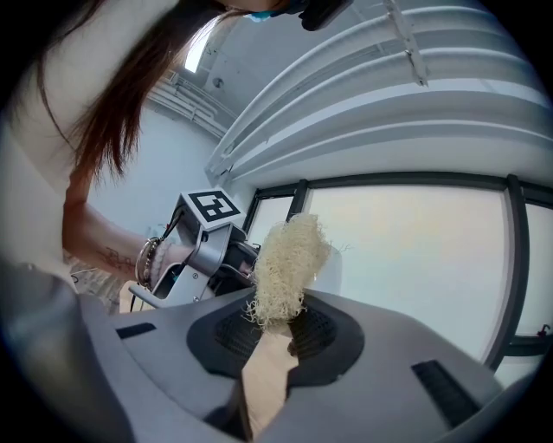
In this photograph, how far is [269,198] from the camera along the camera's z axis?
1.775 metres

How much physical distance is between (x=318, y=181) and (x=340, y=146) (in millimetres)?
457

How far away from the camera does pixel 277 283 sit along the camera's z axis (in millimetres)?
88

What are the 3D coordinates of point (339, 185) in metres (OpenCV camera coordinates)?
(0.553, -0.312, 1.058)

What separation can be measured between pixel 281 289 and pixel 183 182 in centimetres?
292.3

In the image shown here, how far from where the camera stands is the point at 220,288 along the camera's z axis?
132 millimetres

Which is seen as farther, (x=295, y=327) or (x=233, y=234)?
(x=233, y=234)

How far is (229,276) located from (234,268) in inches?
0.49

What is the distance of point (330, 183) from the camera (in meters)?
1.095

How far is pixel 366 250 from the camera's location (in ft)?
2.451

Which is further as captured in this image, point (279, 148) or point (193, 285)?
point (279, 148)

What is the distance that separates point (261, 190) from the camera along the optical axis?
6.364ft

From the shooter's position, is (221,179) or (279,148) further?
(221,179)

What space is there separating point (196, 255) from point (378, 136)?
964 millimetres

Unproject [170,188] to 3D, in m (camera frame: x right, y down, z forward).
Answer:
(-2.019, -0.633, 2.067)

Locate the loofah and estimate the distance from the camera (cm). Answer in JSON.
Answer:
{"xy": [286, 269], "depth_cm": 9.3}

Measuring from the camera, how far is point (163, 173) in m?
1.947

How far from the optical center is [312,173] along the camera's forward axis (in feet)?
3.745
